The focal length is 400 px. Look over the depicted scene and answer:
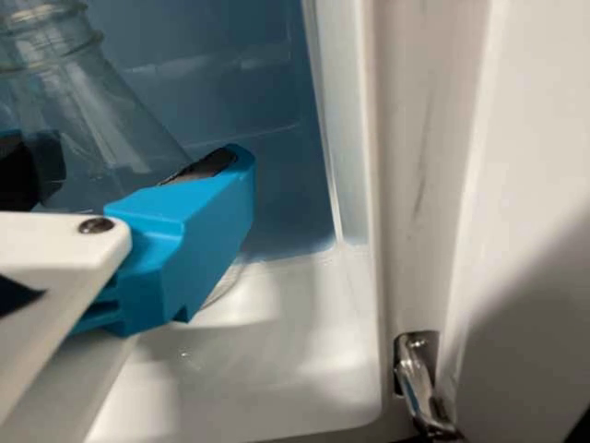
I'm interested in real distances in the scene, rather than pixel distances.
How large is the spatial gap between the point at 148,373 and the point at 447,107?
6.23 inches

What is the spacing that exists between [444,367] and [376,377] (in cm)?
3.3

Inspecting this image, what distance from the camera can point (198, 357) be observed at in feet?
0.558

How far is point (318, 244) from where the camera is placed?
19.9 centimetres

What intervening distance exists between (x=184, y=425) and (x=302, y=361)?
0.049m

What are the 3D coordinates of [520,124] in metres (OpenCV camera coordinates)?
(0.029, -0.013, 0.052)

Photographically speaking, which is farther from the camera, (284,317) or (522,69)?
(284,317)

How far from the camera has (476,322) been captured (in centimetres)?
7.9

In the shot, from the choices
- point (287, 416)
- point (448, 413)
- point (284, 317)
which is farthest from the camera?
point (284, 317)

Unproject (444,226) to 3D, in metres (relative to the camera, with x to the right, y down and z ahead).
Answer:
(0.029, 0.001, 0.076)

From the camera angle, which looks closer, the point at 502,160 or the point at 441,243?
the point at 502,160

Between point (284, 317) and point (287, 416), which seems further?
point (284, 317)

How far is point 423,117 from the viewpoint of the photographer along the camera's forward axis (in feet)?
0.209

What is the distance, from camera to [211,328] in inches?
7.05

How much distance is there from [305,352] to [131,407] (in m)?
0.072

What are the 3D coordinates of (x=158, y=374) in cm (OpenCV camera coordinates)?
(-5.5, 6.3, 16.8)

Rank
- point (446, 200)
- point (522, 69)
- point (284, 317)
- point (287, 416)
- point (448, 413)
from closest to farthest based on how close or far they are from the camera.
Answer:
1. point (522, 69)
2. point (446, 200)
3. point (448, 413)
4. point (287, 416)
5. point (284, 317)

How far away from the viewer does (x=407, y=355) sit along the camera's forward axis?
0.109 m

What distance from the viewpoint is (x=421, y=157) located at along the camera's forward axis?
6.9 cm

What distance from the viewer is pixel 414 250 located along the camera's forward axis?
0.083 m

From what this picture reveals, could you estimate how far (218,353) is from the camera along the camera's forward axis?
16.9 centimetres
